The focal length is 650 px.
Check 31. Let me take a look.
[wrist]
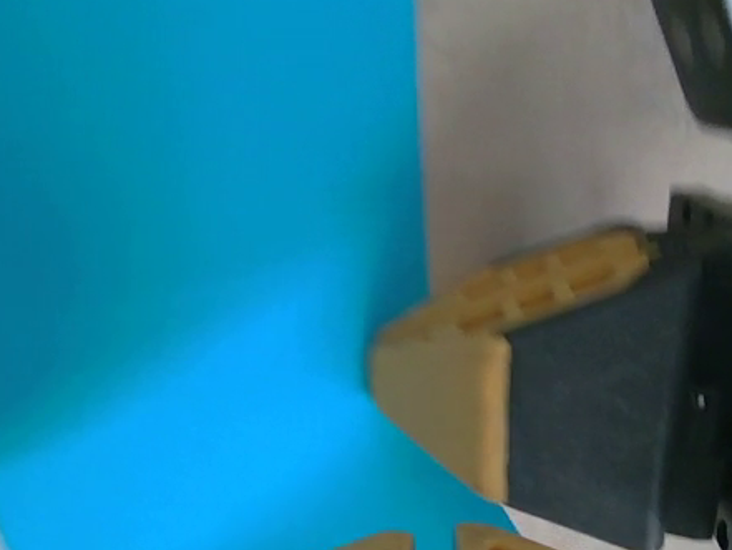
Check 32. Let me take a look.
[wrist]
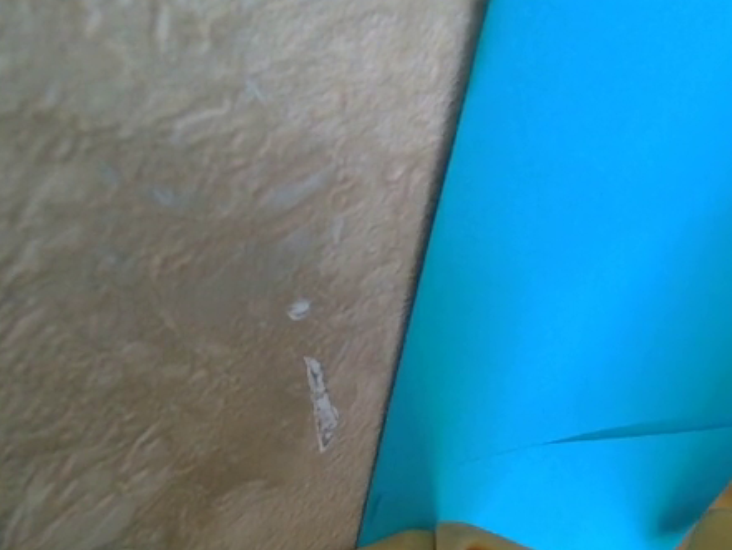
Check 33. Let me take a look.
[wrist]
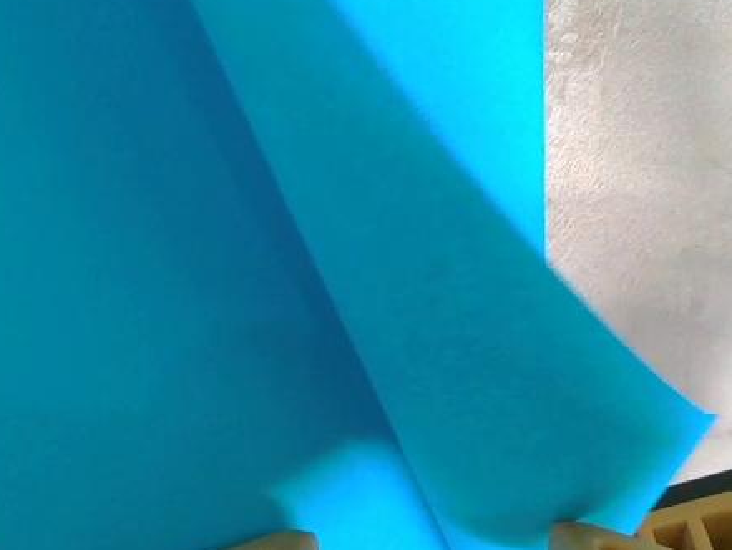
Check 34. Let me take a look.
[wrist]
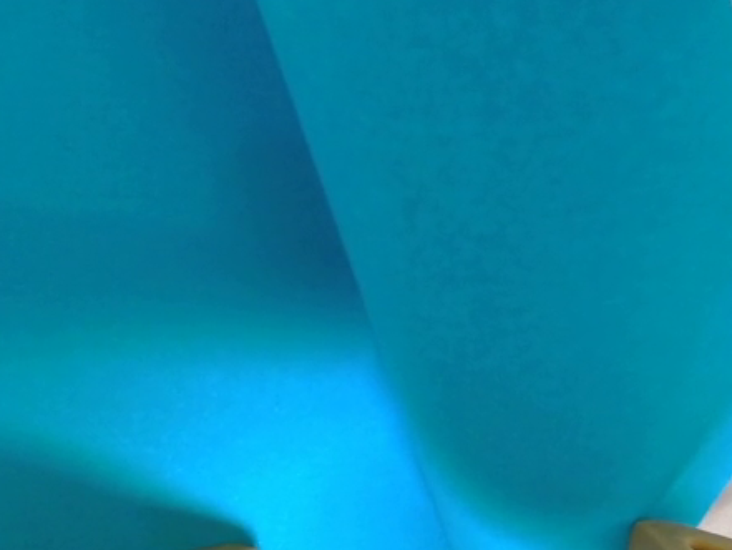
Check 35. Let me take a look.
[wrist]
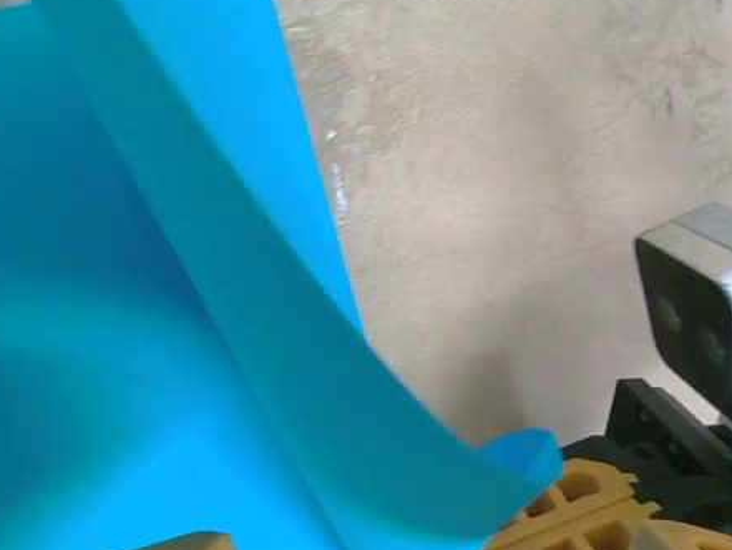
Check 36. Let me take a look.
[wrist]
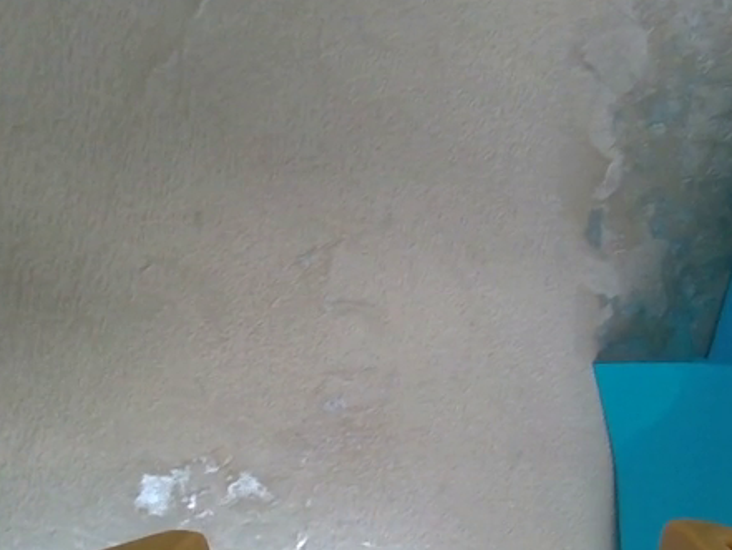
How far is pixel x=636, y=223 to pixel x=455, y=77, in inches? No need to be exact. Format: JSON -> {"value_in": 3}
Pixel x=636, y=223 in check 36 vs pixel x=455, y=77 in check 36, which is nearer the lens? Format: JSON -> {"value": "pixel x=455, y=77 in check 36"}
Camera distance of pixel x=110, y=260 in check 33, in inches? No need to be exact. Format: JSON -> {"value_in": 3}
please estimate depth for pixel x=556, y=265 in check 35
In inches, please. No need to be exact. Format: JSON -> {"value_in": 8}
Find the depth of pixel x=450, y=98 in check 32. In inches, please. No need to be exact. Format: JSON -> {"value_in": 3}
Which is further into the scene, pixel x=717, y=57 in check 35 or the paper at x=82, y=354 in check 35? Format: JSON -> {"value": "pixel x=717, y=57 in check 35"}
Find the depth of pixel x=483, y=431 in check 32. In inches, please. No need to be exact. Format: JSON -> {"value_in": 4}
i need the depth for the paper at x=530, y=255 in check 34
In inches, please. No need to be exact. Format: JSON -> {"value_in": 3}
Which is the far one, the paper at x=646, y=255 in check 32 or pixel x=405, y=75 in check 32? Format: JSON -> {"value": "paper at x=646, y=255 in check 32"}
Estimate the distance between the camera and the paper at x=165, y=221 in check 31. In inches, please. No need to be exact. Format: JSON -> {"value_in": 4}
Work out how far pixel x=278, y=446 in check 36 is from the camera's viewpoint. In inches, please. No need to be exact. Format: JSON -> {"value_in": 6}
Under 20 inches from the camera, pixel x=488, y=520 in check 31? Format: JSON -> {"value": true}
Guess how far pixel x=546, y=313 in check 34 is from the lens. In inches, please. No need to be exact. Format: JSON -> {"value_in": 3}
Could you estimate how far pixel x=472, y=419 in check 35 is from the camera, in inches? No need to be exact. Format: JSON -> {"value_in": 7}
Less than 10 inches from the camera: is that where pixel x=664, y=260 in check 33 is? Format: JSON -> {"value": true}
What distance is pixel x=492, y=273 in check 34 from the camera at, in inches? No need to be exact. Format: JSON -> {"value_in": 3}
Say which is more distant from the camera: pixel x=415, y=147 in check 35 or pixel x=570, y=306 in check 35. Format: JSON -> {"value": "pixel x=570, y=306 in check 35"}
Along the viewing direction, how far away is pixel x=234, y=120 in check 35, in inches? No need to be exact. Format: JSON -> {"value_in": 5}
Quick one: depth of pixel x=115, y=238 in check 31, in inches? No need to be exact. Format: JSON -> {"value_in": 4}
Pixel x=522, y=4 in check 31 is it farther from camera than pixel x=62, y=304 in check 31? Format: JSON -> {"value": true}
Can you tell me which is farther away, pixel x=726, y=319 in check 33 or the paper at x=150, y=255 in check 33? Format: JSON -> {"value": "pixel x=726, y=319 in check 33"}
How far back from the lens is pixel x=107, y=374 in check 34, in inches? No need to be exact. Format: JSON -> {"value_in": 3}
